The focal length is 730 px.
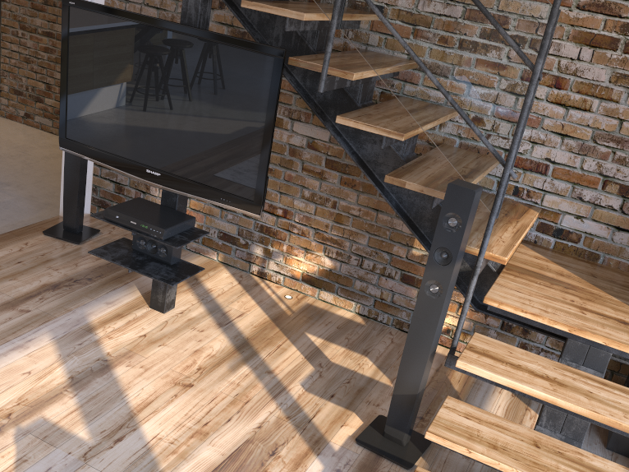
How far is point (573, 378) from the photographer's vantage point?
114 inches

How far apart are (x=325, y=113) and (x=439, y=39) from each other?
916mm

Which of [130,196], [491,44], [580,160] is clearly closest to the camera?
[491,44]

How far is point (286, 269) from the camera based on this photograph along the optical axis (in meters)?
4.44

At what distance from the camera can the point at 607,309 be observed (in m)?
3.12

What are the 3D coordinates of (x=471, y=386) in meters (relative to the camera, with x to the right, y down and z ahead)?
(0.81, 0.78, 3.78)

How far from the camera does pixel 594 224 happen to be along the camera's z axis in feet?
11.9

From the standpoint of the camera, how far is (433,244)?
2844mm

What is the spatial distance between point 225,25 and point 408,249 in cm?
165

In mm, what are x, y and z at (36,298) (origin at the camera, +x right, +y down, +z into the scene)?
(-1469, 327, 3782)

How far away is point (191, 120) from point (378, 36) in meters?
0.97

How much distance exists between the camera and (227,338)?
3.77m

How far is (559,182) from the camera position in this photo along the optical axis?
144 inches

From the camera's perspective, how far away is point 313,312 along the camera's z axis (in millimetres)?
4226

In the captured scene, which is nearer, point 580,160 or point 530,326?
point 530,326

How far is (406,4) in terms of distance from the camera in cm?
278

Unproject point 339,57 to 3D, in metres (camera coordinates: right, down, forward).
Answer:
(0.11, -0.81, 3.37)

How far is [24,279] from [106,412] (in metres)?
1.29

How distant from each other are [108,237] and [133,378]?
1632 mm

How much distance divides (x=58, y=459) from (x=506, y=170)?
6.55 feet

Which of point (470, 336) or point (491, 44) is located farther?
point (470, 336)

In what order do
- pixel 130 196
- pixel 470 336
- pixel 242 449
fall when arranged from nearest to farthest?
pixel 242 449, pixel 470 336, pixel 130 196

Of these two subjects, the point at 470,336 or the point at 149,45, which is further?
the point at 470,336
